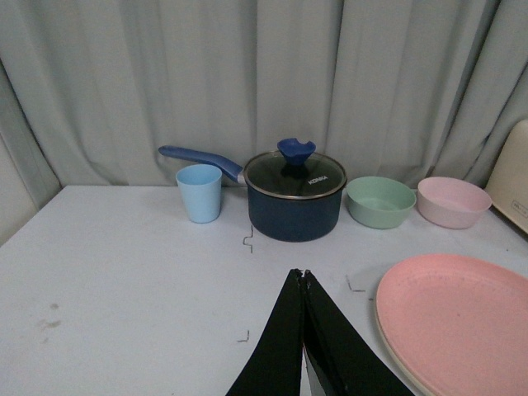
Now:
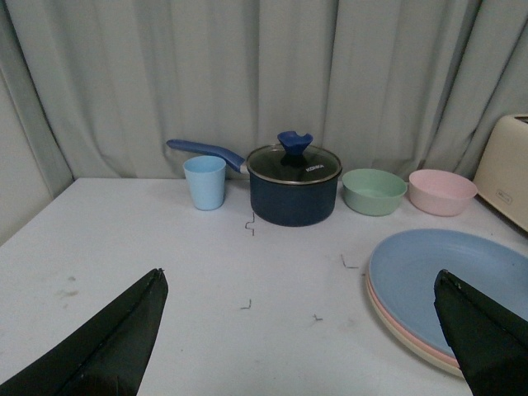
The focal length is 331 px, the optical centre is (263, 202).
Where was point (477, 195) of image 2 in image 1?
[491, 207]
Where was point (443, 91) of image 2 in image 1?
[456, 93]
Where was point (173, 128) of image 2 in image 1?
[165, 133]
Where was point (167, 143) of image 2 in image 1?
[159, 151]
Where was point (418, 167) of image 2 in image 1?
[427, 173]
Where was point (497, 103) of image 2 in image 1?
[514, 107]
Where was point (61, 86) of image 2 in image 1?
[42, 90]
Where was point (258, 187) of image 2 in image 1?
[257, 201]
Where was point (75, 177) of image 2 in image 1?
[63, 185]
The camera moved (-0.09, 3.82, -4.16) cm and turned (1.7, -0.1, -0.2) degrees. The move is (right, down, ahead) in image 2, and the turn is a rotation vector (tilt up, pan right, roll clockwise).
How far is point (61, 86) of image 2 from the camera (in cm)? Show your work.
Same point in image 1: (42, 90)
Lens distortion: small
Corrected for the turn = (42, 90) rotated by (-1.7, 0.1, 0.2) degrees = (45, 100)
Parallax in x = 45 - 61 = -16 px
Pixels from centre = 45 - 263 = -218 px
Depth = (focal length * move right - pixels from centre * move ahead) / parallax = (331 * (-0.09) - (-218) * (-4.16)) / (-16) = (-29.79 - 906.88) / (-16) = -936.67 / (-16) = 58.5 cm
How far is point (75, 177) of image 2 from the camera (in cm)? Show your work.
Same point in image 1: (63, 185)
Lens distortion: small
Corrected for the turn = (63, 185) rotated by (-1.7, 0.1, 0.2) degrees = (64, 194)
Parallax in y = 194 - 177 = 17 px
Pixels from centre = 194 - 202 = -8 px
Depth = (focal length * move down - pixels from centre * move ahead) / parallax = (331 * 3.82 - (-8) * (-4.16)) / 17 = (1264.42 - 33.28) / 17 = 1231.14 / 17 = 72.4 cm
